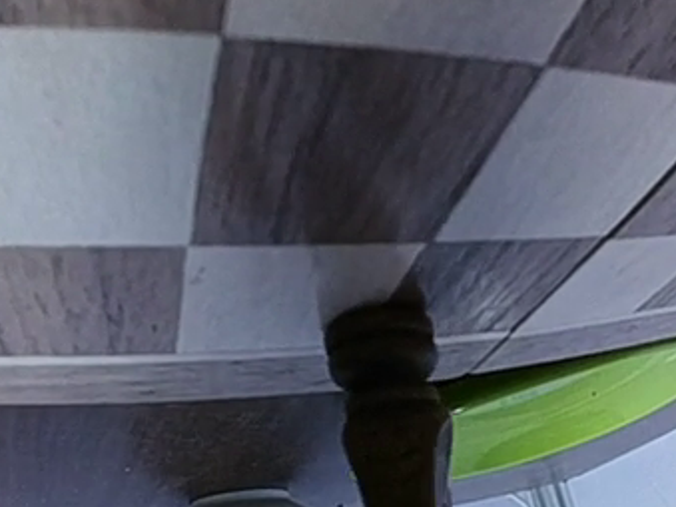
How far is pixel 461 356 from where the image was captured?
125mm

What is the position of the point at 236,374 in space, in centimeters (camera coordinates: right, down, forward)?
(-1.7, 2.0, 11.2)

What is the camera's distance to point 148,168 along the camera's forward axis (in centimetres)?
6.2

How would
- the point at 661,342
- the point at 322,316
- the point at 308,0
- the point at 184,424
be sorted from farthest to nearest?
the point at 184,424
the point at 661,342
the point at 322,316
the point at 308,0

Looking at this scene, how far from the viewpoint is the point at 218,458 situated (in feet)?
0.872

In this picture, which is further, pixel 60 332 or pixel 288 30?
pixel 60 332

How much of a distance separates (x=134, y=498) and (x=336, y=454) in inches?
4.20

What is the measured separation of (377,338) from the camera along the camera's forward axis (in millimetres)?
96

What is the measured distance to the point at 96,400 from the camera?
11.3 cm

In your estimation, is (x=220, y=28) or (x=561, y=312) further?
(x=561, y=312)

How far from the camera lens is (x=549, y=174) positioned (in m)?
0.075

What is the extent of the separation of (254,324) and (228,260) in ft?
0.062

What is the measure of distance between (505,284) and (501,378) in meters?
0.095

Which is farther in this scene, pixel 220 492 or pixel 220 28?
pixel 220 492

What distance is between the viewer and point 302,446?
0.270 m

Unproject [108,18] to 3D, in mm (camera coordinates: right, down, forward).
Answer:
(-17, -17, 46)

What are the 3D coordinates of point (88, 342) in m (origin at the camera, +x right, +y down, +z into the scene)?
(-0.035, 0.013, 0.092)

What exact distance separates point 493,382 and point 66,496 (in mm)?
217

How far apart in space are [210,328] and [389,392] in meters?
0.027

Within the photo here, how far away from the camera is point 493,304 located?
4.14 inches

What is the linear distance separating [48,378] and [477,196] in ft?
0.236

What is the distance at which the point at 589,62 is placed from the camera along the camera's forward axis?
0.059m

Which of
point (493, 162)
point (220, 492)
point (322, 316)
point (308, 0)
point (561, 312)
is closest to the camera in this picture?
point (308, 0)
